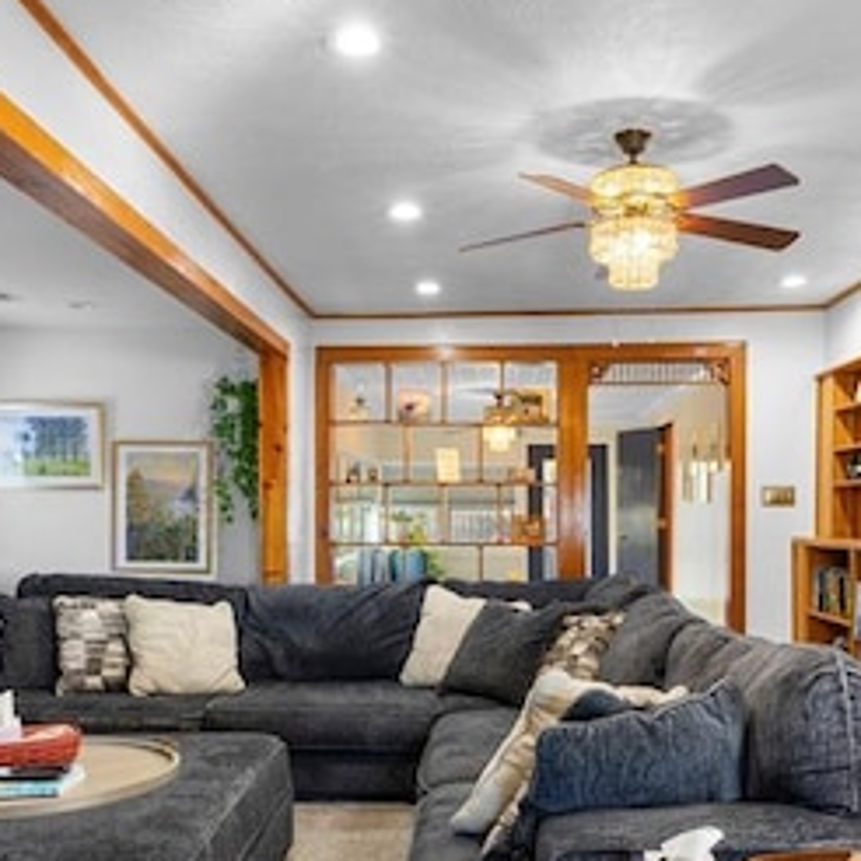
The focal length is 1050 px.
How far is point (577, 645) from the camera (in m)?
4.016
